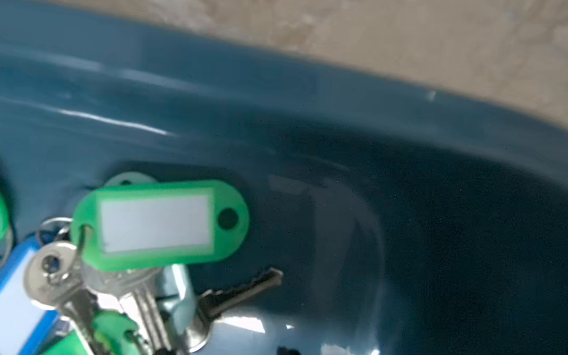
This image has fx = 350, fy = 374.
From where this photo was taken, how far away is the point at (422, 53)? Roughly 107 mm.
What is the Euclidean distance between the point at (130, 344) and the point at (567, 20)? Roughly 152 mm.
Find the depth of the point at (175, 146). Roughly 100 mm.
Is the camera more than 130 mm away from the point at (179, 167)? Nope.
camera to the point at (130, 344) distance pls Roughly 103 mm.
Looking at this photo, what's the depth of the point at (567, 20)? Roughly 112 mm.
what is distance of the point at (105, 175) to the camera Roughly 99 mm.
